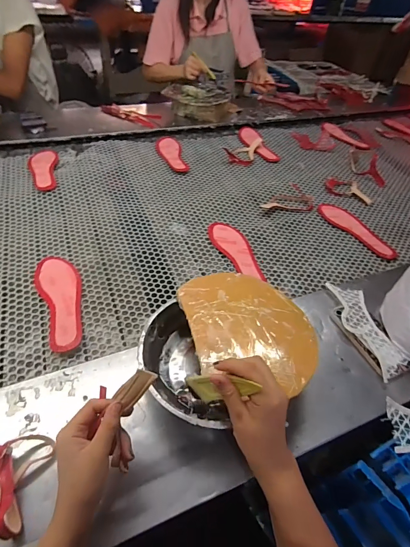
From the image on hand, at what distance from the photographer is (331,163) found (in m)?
1.079

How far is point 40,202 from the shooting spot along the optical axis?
0.824 metres

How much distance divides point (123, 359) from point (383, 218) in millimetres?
802

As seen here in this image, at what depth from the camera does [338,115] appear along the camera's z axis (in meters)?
1.386

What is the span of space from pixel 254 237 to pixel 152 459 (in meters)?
0.540

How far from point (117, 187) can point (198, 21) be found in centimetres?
85.2

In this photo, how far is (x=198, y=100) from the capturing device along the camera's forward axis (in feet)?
3.704

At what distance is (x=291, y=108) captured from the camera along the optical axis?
4.438ft

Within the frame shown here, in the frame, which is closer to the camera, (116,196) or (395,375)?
(395,375)

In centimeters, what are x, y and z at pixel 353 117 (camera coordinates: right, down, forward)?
(65.3, -68.5, 139.2)

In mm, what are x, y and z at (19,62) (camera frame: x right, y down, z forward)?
(-638, -725, 1090)

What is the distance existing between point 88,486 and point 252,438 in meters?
0.176

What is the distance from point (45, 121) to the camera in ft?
3.506

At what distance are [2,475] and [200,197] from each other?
728 millimetres

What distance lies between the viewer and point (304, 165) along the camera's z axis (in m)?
1.071

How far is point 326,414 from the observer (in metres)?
0.479

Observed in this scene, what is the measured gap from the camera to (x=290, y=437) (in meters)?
0.455

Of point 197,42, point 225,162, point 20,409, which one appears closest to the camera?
point 20,409

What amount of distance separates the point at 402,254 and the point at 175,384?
2.127ft

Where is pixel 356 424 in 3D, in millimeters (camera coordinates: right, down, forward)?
(221, 221, 463)

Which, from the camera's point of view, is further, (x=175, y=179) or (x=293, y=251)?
(x=175, y=179)

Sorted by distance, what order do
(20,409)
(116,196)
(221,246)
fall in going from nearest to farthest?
(20,409)
(221,246)
(116,196)

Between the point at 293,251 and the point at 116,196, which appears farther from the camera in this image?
the point at 116,196
